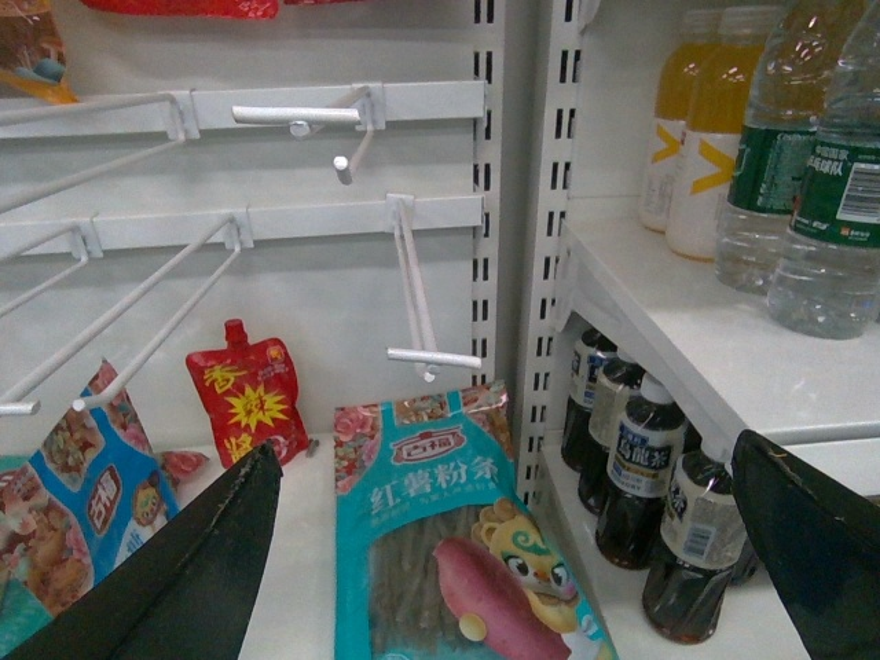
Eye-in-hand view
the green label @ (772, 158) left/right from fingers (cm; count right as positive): +20.5
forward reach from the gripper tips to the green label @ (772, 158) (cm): 29.9
